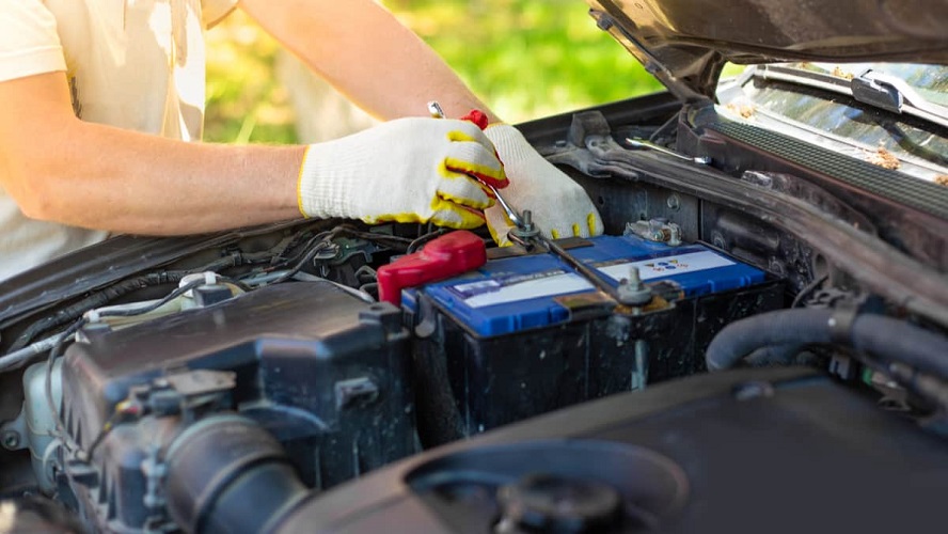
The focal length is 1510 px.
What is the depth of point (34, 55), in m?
1.08
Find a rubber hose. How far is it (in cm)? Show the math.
Pixel: (767, 334)
Opposite edges: (706, 352), (832, 315)
Size in the image = √((832 − 706)² + (352 − 315)²) = 131 px
Physical size ≈ 7.3 cm
Distance = focal length × physical size ÷ size in the image = 1510 × 7.3 ÷ 131 = 84.1 cm
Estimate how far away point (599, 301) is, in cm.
91.5
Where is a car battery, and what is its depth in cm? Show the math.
Pixel: (569, 329)
Opposite edges: (415, 367), (780, 281)
Size in the image = √((780 − 415)² + (367 − 281)²) = 375 px
Physical size ≈ 22.9 cm
Distance = focal length × physical size ÷ size in the image = 1510 × 22.9 ÷ 375 = 92.2 cm
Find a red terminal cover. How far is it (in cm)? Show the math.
Pixel: (431, 264)
Opposite edges: (379, 287), (483, 241)
Size in the image = √((483 − 379)² + (287 − 241)²) = 114 px
Physical size ≈ 7.2 cm
Distance = focal length × physical size ÷ size in the image = 1510 × 7.2 ÷ 114 = 95.4 cm
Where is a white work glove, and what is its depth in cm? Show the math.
Pixel: (404, 174)
Opposite edges: (299, 181), (502, 168)
Size in the image = √((502 − 299)² + (181 − 168)²) = 203 px
Physical size ≈ 14.5 cm
Distance = focal length × physical size ÷ size in the image = 1510 × 14.5 ÷ 203 = 107.9 cm
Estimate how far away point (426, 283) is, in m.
0.96
